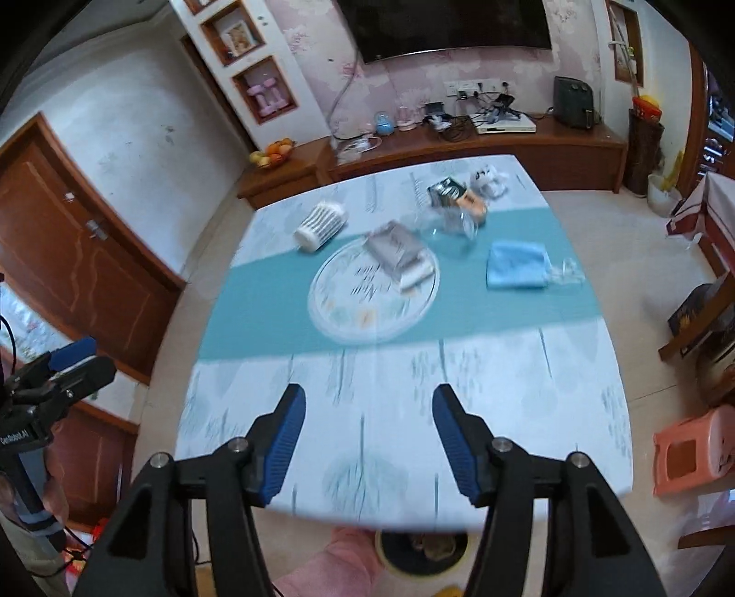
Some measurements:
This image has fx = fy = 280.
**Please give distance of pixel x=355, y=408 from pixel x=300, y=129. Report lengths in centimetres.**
Close to 164.2 centimetres.

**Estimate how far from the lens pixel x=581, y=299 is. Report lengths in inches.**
Maybe 11.5 inches.

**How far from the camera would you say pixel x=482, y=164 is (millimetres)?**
The camera is 502 millimetres from pixel x=482, y=164.

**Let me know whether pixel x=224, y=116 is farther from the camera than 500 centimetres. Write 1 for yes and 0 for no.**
0

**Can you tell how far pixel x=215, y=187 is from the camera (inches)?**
Close to 92.4 inches.

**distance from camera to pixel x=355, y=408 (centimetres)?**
That's 32.1 centimetres.

